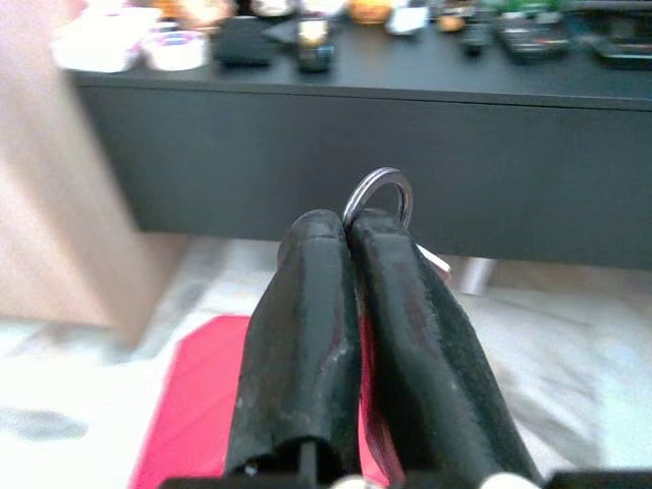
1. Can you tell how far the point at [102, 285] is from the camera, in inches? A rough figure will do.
31
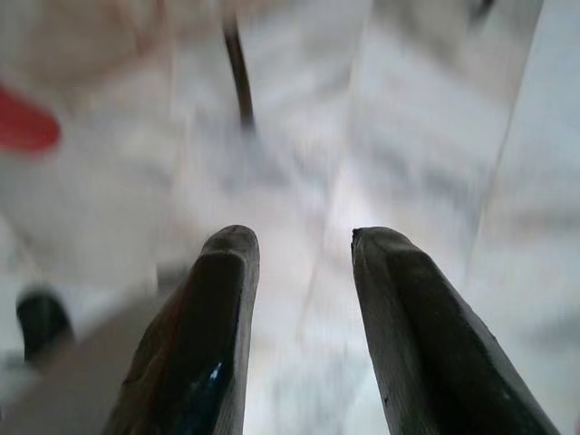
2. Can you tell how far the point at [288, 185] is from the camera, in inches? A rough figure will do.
25
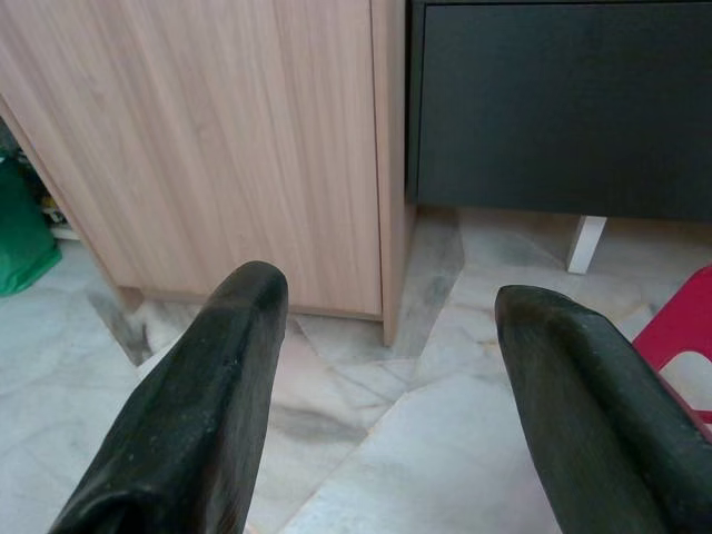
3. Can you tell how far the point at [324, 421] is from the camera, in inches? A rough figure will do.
29
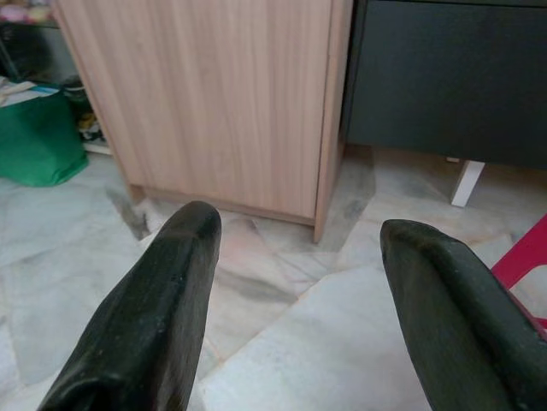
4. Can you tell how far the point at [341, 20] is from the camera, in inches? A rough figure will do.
22
